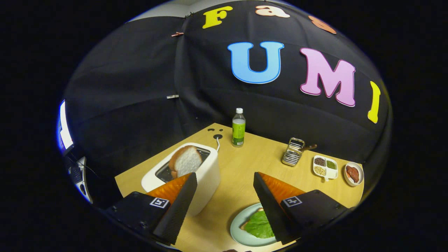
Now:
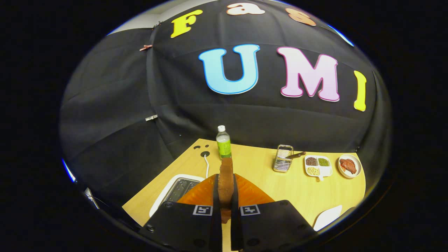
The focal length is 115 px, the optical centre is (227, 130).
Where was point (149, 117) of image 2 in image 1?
[170, 95]
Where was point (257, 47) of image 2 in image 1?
[281, 45]
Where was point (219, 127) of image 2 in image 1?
[237, 109]
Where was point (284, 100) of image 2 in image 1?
[302, 97]
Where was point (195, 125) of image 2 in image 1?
[213, 109]
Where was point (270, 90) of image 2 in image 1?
[290, 85]
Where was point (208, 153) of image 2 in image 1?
[220, 136]
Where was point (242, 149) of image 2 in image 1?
[255, 138]
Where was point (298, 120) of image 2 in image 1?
[313, 118]
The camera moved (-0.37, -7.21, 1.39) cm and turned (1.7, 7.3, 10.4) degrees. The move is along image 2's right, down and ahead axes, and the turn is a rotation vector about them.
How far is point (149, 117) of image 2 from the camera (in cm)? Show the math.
In image 1: (170, 95)
Lens distortion: too large to triangulate
Depth ≈ 68.6 cm
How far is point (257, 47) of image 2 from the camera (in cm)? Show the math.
In image 1: (281, 45)
Lens distortion: too large to triangulate
Depth ≈ 40.1 cm
